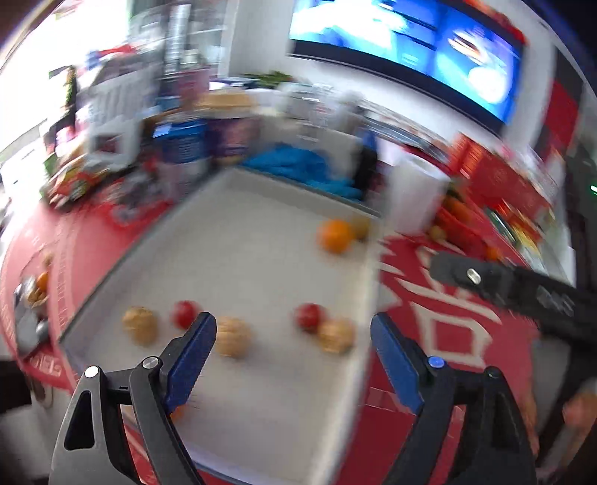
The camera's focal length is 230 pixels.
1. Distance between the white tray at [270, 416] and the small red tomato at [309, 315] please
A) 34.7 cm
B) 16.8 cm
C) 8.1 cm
C) 8.1 cm
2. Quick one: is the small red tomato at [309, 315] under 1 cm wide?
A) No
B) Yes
A) No
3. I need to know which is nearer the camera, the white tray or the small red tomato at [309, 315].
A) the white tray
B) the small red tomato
A) the white tray
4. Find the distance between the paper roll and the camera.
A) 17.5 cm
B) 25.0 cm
B) 25.0 cm
